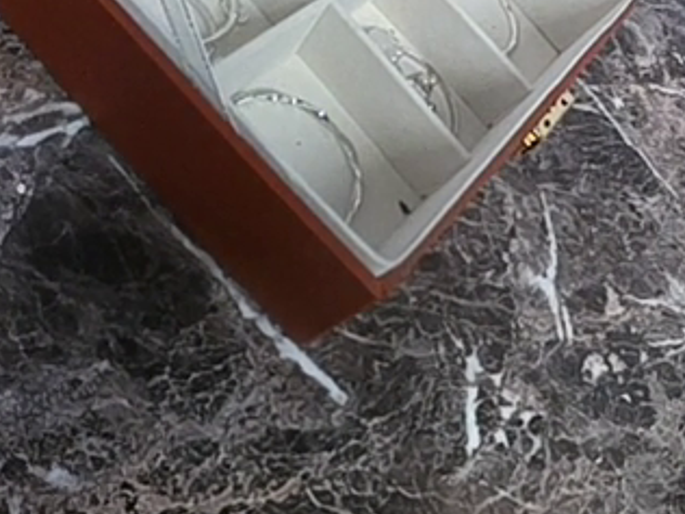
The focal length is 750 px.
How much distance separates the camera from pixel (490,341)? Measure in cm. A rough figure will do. Somewhere near 29 centimetres.
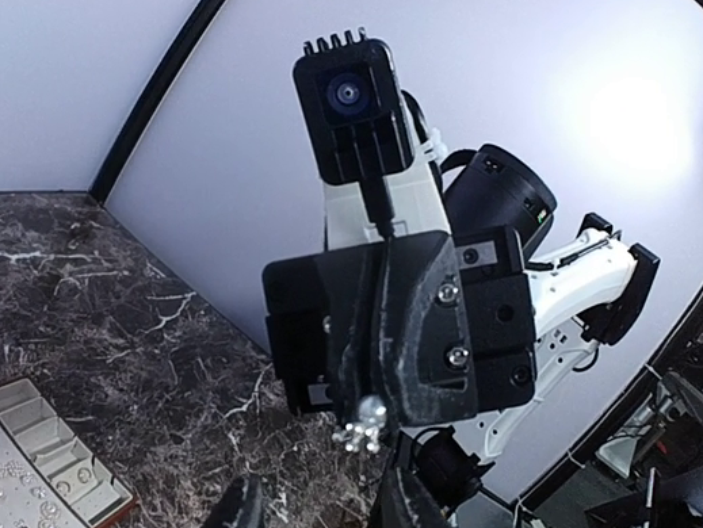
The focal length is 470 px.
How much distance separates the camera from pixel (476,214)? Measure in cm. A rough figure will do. Somewhere near 24 centimetres.
